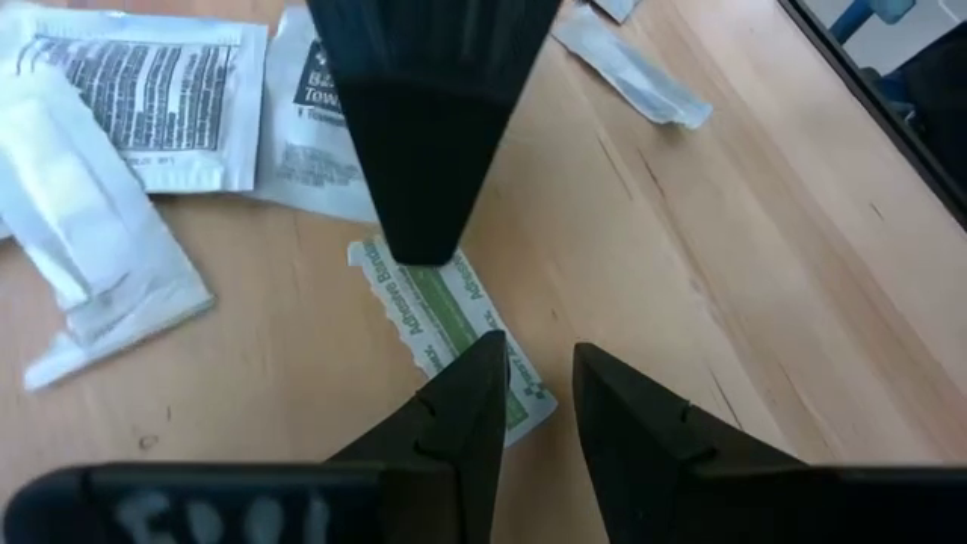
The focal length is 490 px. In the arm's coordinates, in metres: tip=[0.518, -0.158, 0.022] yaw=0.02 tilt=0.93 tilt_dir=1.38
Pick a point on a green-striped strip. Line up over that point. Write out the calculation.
Green-striped strip: at (452, 321)
Where the gripper would land: (532, 361)
Gap right in the image ≈ -0.019 m
Gap up in the image ≈ 0.007 m
Image right, in the arm's axes = (cos(yaw), sin(yaw)) = (cos(0.02), sin(0.02)) = (1.000, 0.020)
Image up, in the arm's axes = (-sin(yaw), cos(yaw)) = (-0.020, 1.000)
Move = gap right * image right + gap up * image up = -0.019 * (1.000, 0.020) + 0.007 * (-0.020, 1.000) = (-0.019, 0.007) m
New position = tip + move = (0.518, -0.158) + (-0.019, 0.007) = (0.499, -0.151) m
Distance to move = sqrt((-0.019)^2 + 0.007^2) = 0.02025 m
Lined up before the move (within 0.02 m)? 0.02025 >= 0.02, so no
